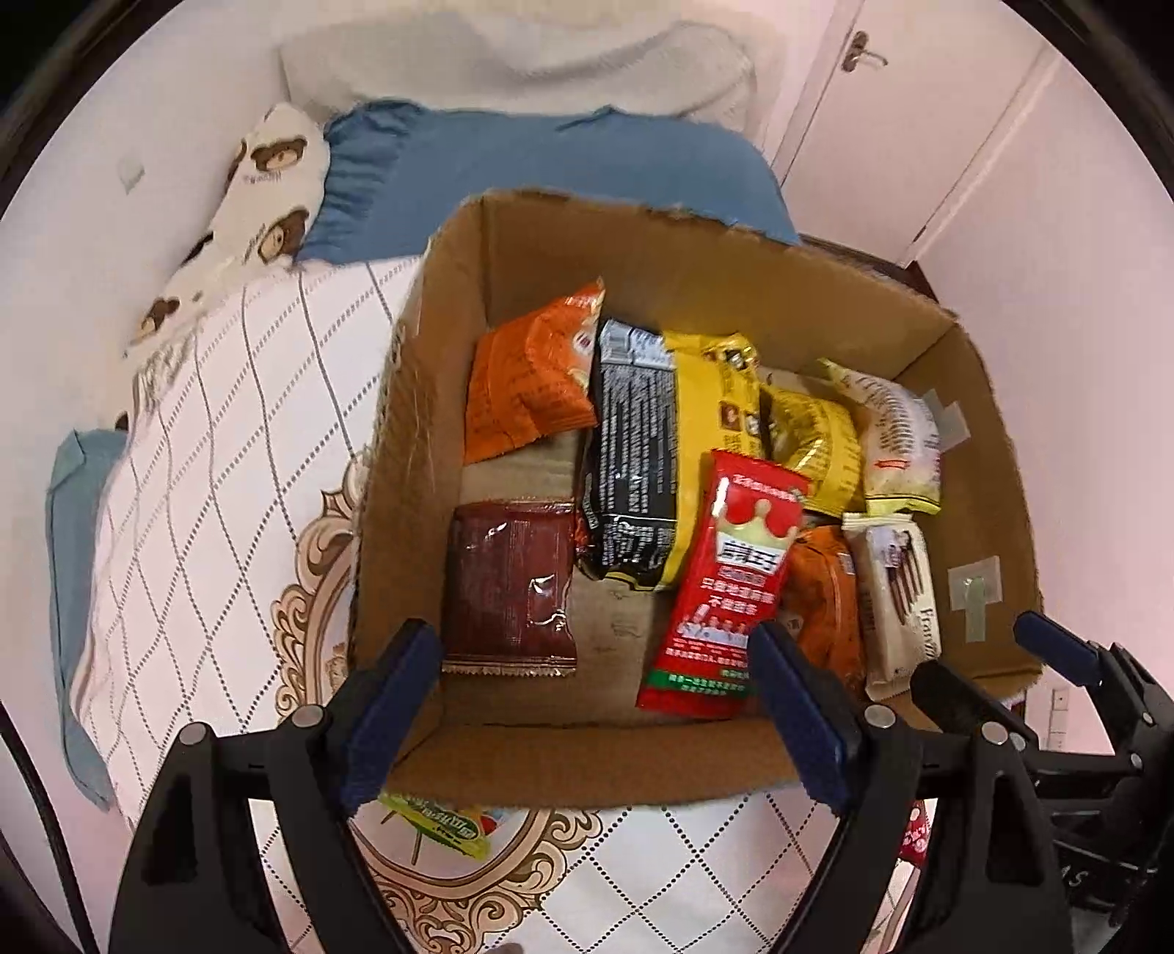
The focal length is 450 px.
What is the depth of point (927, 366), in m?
0.251
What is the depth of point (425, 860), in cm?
18.8
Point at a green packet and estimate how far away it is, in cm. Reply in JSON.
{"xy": [439, 825], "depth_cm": 19.5}
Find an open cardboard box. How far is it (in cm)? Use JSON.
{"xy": [734, 265], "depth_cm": 21.2}
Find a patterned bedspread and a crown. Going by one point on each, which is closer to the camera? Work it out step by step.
Patterned bedspread: at (219, 456), depth ≈ 22.6 cm
Crown: at (750, 530), depth ≈ 20.4 cm
Depths: 20.4 < 22.6
Answer: crown
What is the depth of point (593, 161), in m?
0.848
